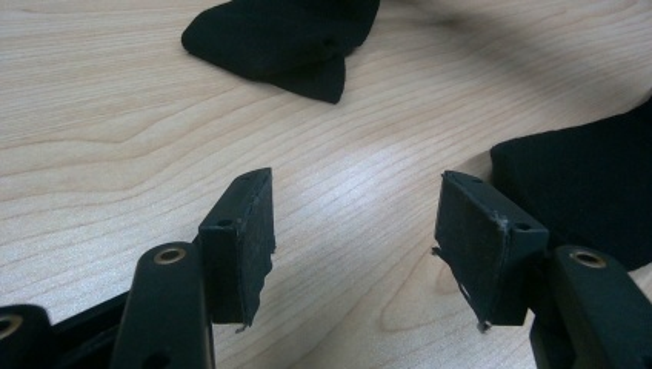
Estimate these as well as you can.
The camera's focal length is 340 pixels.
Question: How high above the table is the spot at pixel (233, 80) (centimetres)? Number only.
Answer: 0.0

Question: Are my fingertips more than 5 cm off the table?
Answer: nope

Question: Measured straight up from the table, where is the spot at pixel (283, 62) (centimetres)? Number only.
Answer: 1.6

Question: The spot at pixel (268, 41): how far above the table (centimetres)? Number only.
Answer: 1.9

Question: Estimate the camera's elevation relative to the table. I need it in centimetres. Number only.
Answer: 12.0

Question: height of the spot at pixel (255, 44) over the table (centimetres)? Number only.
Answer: 1.6

